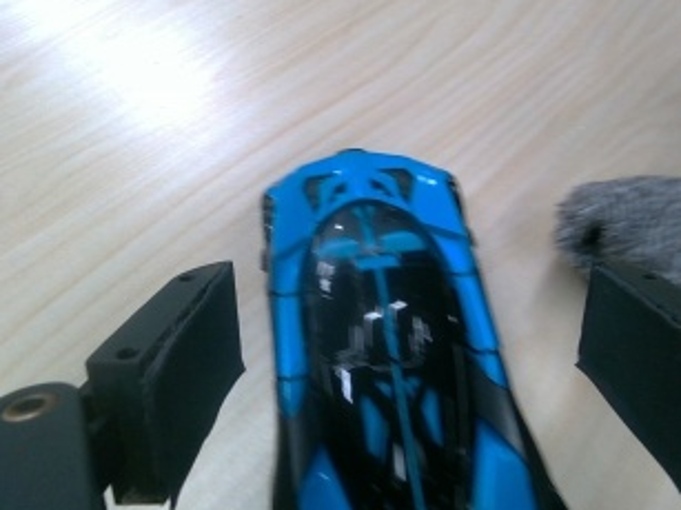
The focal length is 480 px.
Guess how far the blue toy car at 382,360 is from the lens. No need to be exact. 12 cm
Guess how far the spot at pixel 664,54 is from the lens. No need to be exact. 23 cm
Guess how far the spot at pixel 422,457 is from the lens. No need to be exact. 11 cm
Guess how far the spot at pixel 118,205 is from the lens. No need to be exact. 19 cm
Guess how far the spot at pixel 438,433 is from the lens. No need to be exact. 11 cm
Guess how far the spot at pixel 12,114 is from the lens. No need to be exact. 22 cm
